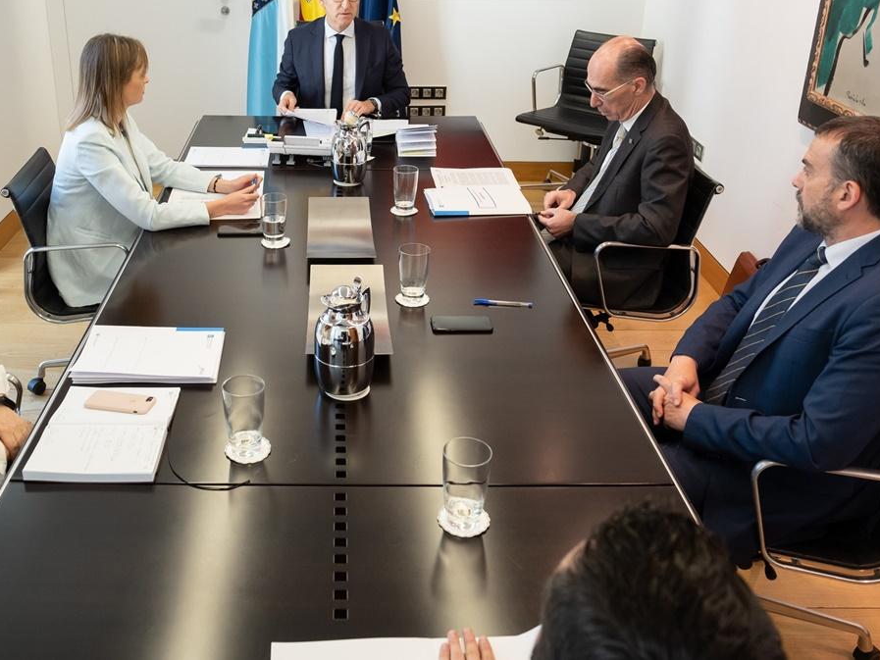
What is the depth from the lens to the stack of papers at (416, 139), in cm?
350.0
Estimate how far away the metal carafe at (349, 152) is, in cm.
312.9
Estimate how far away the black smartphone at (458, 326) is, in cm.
210.0
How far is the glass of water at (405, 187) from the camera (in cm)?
280.3
